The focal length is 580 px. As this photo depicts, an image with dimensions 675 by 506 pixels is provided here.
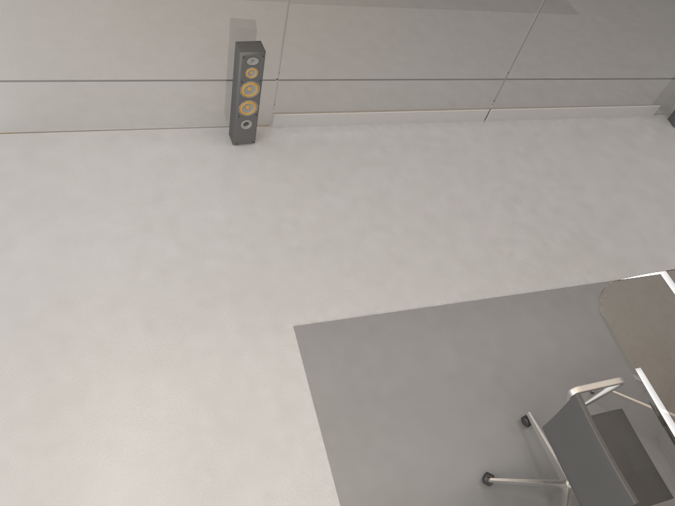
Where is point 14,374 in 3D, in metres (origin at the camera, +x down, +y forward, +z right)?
(0.56, 2.67, -1.48)

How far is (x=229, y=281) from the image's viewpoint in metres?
3.21

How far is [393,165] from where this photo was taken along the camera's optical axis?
160 inches

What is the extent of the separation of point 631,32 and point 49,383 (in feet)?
14.4

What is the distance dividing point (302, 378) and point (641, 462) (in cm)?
159

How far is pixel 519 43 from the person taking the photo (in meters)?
4.05

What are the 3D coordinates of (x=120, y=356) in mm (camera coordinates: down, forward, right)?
(500, 2832, -1049)

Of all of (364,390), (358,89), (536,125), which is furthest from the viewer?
(536,125)

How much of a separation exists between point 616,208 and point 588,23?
1.32 m

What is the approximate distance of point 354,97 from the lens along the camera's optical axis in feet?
13.3

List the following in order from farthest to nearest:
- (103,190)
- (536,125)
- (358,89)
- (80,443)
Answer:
(536,125)
(358,89)
(103,190)
(80,443)

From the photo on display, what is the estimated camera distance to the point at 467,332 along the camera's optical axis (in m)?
3.32

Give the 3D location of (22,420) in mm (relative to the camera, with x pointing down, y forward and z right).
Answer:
(735, 2562, -1382)

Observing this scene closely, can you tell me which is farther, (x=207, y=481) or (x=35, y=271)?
(x=35, y=271)

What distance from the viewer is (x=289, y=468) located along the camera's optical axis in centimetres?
267

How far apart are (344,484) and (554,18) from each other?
10.8 feet

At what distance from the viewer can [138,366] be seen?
282 cm

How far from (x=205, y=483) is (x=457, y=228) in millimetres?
2192

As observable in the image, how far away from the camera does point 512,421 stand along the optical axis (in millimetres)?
3034

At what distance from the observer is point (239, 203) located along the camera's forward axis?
3573mm

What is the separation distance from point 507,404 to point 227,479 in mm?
1488

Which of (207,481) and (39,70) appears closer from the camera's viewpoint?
(207,481)

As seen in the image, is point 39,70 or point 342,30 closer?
point 39,70
